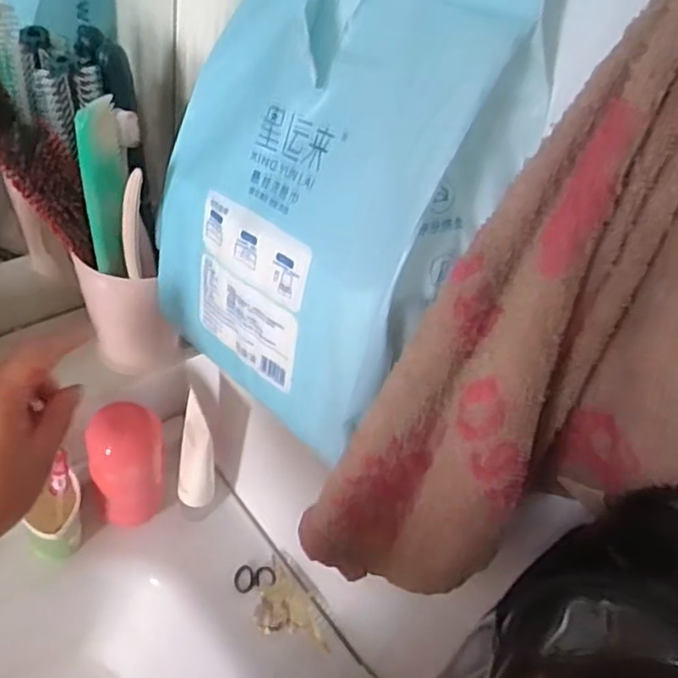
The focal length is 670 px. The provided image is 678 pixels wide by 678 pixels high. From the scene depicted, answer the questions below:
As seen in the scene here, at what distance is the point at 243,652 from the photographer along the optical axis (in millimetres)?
636

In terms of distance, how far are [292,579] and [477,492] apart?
1.424 feet

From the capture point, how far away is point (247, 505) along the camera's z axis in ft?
2.417

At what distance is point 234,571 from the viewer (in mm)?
679

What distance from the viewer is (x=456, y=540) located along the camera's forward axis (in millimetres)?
313

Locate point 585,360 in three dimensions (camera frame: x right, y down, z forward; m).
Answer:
(0.098, 0.010, 0.301)

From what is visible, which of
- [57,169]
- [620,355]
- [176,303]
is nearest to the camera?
[620,355]

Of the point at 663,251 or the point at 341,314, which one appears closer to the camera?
the point at 663,251

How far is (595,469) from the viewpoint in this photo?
13.73 inches

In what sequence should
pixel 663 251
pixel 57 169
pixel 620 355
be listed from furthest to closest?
1. pixel 57 169
2. pixel 620 355
3. pixel 663 251

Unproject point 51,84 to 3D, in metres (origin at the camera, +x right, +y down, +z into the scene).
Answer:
(-0.178, -0.156, 0.401)

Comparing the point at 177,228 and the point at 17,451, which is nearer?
the point at 17,451

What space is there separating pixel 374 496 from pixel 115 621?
46.1 cm

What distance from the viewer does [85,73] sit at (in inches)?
16.06

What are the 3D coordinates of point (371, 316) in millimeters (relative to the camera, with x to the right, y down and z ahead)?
(12, -9, 307)

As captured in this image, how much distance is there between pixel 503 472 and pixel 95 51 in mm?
361

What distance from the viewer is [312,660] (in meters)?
0.624

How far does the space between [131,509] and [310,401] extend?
0.398m

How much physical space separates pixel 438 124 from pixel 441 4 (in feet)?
0.172

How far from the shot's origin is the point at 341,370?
328 mm

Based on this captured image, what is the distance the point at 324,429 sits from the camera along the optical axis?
0.355 metres

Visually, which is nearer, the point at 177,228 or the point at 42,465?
the point at 42,465

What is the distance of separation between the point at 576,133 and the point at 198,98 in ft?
0.741
